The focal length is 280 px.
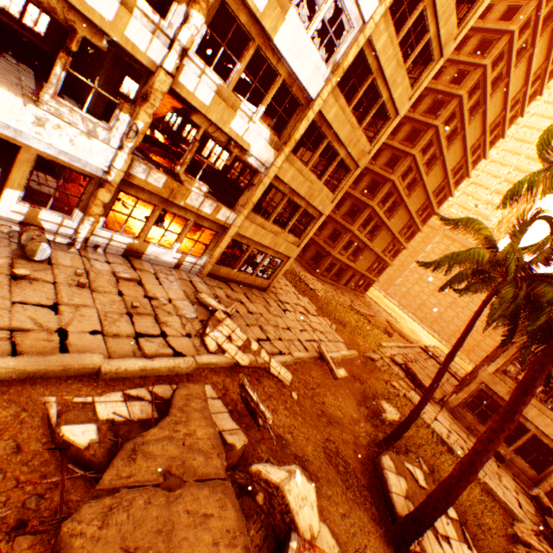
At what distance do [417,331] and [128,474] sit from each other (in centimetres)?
4718

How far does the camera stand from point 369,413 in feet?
40.0

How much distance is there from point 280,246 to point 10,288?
1078cm

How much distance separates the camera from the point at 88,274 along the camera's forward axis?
8039 millimetres

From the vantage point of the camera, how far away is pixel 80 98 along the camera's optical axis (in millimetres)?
11641

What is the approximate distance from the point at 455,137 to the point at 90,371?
3699cm

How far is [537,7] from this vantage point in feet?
78.4

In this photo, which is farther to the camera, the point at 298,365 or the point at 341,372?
the point at 341,372

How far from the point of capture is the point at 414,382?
58.0ft

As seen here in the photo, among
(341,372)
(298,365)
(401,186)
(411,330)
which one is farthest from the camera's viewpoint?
(411,330)

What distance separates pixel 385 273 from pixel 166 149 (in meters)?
58.4

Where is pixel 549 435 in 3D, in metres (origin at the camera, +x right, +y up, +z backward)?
(14.17, -8.24, -14.37)

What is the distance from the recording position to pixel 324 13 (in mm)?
9031

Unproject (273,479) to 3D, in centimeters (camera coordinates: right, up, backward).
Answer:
(-5, -331, -449)

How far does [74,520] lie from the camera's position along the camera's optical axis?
3.11m

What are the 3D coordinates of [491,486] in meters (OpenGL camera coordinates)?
(8.86, -8.68, -11.41)

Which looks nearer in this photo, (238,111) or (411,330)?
(238,111)

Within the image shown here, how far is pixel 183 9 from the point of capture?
705 cm

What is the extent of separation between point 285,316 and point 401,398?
23.8 feet

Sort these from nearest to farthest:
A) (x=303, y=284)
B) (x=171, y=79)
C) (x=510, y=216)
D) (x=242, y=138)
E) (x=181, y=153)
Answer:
(x=171, y=79)
(x=242, y=138)
(x=181, y=153)
(x=303, y=284)
(x=510, y=216)

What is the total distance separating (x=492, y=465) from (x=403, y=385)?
16.9 ft

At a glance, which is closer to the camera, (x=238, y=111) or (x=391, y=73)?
(x=238, y=111)

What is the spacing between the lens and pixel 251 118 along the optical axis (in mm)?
9797
